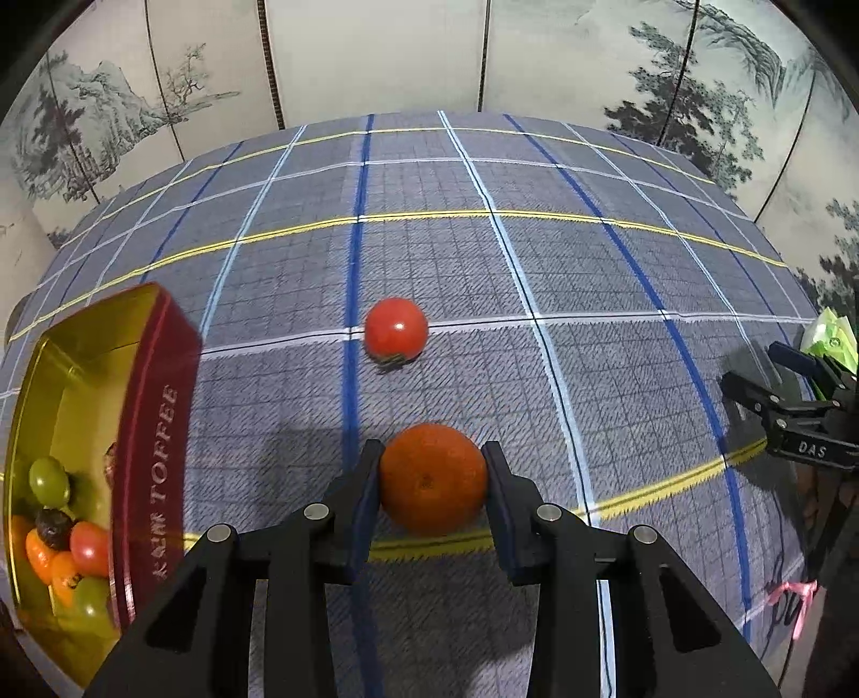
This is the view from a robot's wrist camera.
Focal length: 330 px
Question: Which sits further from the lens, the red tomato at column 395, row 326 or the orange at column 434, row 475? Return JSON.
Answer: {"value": "red tomato"}

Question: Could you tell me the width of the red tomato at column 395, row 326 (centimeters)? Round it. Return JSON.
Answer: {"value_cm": 3}

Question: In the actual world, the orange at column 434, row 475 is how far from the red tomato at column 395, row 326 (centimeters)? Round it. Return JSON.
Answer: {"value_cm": 7}

